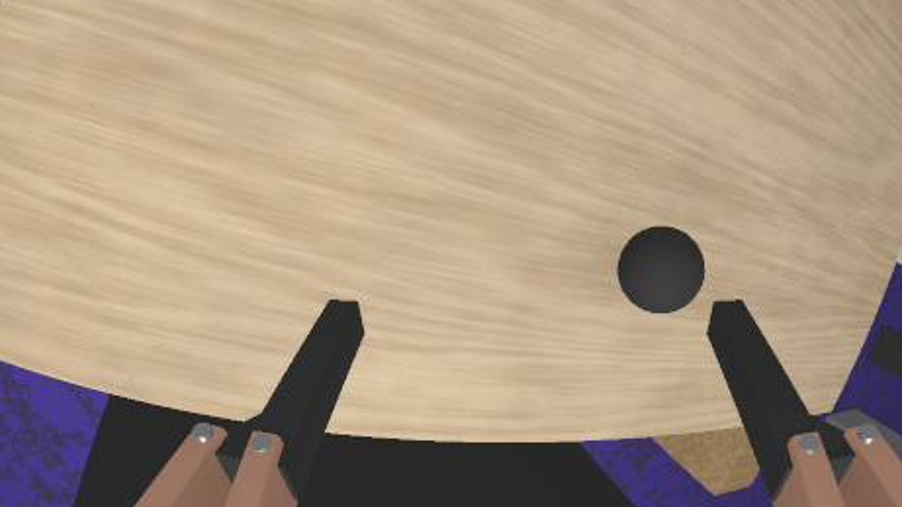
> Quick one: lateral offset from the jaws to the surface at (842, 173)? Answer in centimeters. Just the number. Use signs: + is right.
+29.6
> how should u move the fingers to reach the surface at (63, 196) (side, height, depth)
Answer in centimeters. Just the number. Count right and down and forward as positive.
-23.7, -0.8, +5.9
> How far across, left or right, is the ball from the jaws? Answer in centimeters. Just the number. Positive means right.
+7.4
